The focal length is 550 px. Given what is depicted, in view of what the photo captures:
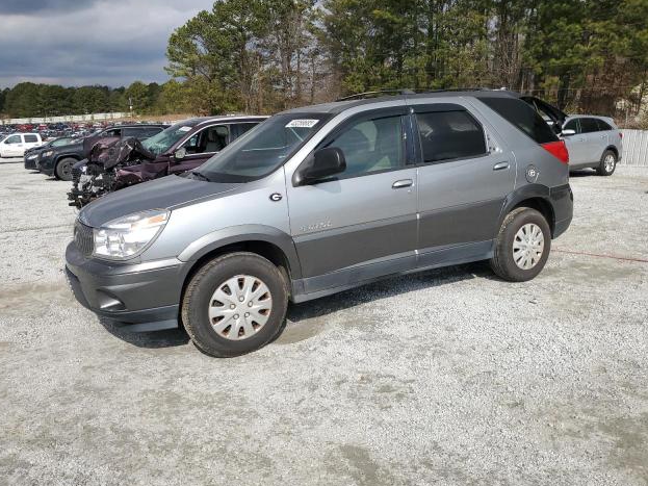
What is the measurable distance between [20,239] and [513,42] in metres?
28.6

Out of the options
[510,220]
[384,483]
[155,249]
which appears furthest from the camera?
[510,220]

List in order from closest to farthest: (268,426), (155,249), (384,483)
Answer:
1. (384,483)
2. (268,426)
3. (155,249)

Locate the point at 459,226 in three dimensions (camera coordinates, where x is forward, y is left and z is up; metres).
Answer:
(4.93, -1.22, 0.15)

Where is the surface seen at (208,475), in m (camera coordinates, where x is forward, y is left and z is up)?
(2.74, 0.58, -1.16)

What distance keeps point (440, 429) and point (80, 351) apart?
2822mm

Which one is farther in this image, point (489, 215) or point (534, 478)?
point (489, 215)

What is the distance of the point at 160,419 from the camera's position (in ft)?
10.7

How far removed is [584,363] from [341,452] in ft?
6.32

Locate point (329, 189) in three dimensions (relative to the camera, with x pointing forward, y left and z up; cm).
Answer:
(424, -4, 41)

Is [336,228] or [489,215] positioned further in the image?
[489,215]

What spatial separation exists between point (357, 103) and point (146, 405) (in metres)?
2.87

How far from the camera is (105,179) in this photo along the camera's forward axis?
927cm

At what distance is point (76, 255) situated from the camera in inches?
164

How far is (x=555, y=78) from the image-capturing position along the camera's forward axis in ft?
86.0

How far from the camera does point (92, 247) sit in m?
3.98

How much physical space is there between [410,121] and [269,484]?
3196 mm

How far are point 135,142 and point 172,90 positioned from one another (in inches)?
2208

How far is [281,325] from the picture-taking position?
4256 mm

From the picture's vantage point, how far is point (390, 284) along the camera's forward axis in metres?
5.60

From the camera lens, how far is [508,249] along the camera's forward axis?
5241 millimetres

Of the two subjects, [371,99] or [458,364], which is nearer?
[458,364]

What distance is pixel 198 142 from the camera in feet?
31.2
